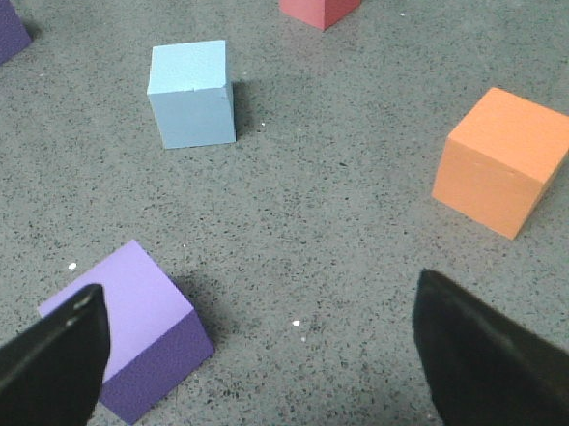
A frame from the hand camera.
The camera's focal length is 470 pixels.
To swap the places of the purple cube @ (x=159, y=339) and the orange cube @ (x=503, y=155), which way in the image must the orange cube @ (x=503, y=155) move, left or right? Answer: left
From the camera's angle, does the orange cube @ (x=503, y=155) head right if it's pushed at the purple cube @ (x=159, y=339)? Answer: no
